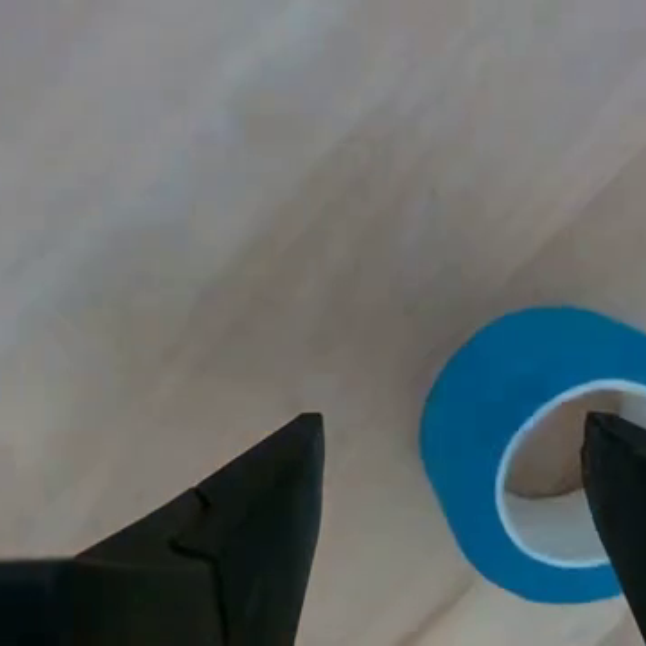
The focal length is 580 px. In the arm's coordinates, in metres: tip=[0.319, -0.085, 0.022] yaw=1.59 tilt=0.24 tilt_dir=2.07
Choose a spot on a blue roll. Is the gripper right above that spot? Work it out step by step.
Blue roll: pixel (551, 352)
Where the gripper would land: (417, 389)
Offset right in the picture ~ 0.025 m
Offset up in the picture ~ 0.011 m
Picture right, in the arm's axes = (cos(yaw), sin(yaw)) = (cos(1.59), sin(1.59)) = (-0.019, 1.000)
Picture up, in the arm's axes = (-sin(yaw), cos(yaw)) = (-1.000, -0.019)
Move = offset right * picture right + offset up * picture up = 0.025 * (-0.019, 1.000) + 0.011 * (-1.000, -0.019) = (-0.011, 0.025) m
Target = tip + move = (0.319, -0.085) + (-0.011, 0.025) = (0.308, -0.060) m
Distance to move = sqrt((-0.011)**2 + 0.025**2) = 0.027 m
Lined up (within 0.02 m)? 0.027 >= 0.02, so no
